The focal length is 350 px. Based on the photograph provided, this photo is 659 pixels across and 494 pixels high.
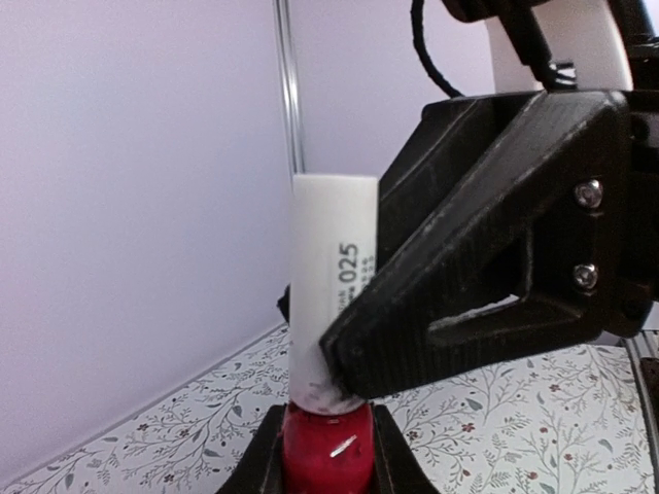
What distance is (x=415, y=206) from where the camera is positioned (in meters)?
0.075

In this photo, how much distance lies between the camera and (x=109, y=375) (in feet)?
1.519

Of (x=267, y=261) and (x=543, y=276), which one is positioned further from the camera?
(x=267, y=261)

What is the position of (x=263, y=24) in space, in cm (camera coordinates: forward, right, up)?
(70.8, -14.8, 51.3)

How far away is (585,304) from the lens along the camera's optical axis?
0.229 ft

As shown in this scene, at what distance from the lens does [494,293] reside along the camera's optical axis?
0.302 ft

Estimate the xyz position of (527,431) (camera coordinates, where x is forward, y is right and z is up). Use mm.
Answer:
(358, 261, -245)

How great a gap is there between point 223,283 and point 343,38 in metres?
0.585

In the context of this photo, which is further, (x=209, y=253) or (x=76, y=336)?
(x=209, y=253)

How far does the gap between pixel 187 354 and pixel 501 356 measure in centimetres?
63.2

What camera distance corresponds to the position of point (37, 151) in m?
0.363

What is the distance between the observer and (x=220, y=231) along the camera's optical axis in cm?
65.9

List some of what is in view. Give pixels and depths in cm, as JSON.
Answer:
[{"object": "white cap", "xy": [349, 262], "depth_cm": 5.9}]

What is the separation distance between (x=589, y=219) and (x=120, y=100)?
598 mm

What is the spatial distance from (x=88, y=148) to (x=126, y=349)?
321 millimetres

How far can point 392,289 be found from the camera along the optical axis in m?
0.057

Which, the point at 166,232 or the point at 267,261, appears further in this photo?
the point at 267,261

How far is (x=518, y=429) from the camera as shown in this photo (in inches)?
14.42
